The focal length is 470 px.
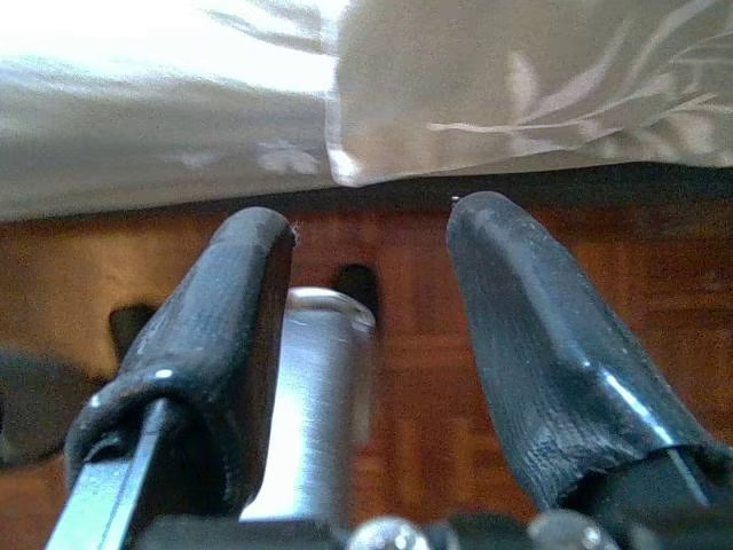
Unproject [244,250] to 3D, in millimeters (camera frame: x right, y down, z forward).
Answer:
(-18, -3, 71)

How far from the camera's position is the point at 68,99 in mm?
261

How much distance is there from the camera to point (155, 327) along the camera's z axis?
6.1 cm

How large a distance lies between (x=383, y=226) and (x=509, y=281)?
2.027ft

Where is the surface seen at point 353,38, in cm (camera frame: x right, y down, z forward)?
(-0.4, -9.1, 17.9)

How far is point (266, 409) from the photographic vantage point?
0.223 ft

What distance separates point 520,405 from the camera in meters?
0.07

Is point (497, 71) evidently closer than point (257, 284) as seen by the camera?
No

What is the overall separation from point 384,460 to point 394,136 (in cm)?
62.6

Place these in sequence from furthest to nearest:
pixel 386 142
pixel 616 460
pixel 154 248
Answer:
pixel 154 248 → pixel 386 142 → pixel 616 460

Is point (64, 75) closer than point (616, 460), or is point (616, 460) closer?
point (616, 460)

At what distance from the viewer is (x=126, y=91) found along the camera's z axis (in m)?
0.26

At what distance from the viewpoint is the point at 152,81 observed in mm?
252

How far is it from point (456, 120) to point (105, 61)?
0.616 feet

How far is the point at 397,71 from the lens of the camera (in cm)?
19.2

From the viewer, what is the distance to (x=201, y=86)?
0.25m

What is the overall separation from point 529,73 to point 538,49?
0.037 feet

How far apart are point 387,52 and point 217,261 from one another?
0.487ft

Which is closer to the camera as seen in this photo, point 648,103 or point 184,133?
point 648,103

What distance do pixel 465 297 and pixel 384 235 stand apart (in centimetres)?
59.8

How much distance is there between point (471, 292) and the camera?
0.09m

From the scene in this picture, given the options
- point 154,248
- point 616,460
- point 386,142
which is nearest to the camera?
point 616,460

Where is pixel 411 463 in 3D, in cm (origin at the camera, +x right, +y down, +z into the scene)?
(7.6, 30.5, 72.4)
